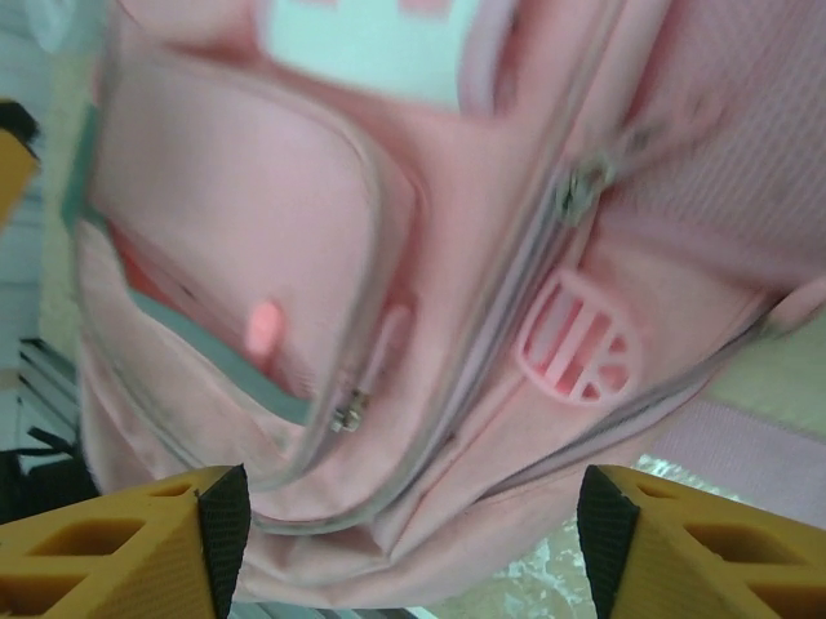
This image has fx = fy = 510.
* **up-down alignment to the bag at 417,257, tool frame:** Up: 0.014 m.
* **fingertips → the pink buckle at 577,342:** 0.073 m.
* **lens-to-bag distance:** 0.160 m.
